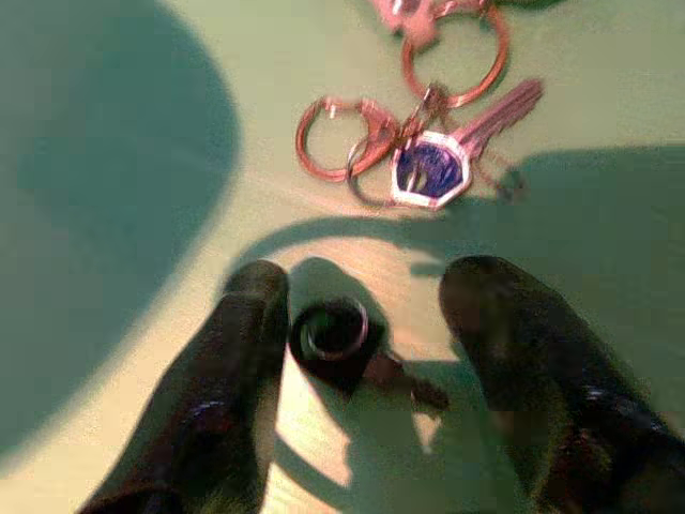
**Question:** Where along the depth axis is the point at [376, 293], counting from the camera in centimetres? Round it. Say it as you would aloud.
**Answer:** twelve centimetres

**Question:** How far is the point at [415, 314] away from the small dark key located at [337, 333] in centimetres? Round it. Say it as you would aloud.
**Answer:** two centimetres

**Question:** In terms of distance to the camera, which is greater: the small dark key located at [337, 333] or the point at [160, 417]?
**Answer:** the small dark key located at [337, 333]

**Question:** Tell me the distance between the camera and the point at [529, 381]. Use centimetres. Round it. Say it as you would aloud.
**Answer:** seven centimetres

**Question:** How far would I have to move to get from the point at [376, 293] to the point at [535, 104] in a straight line in centimetres? Round it. Say it as you would aloud.
**Answer:** seven centimetres

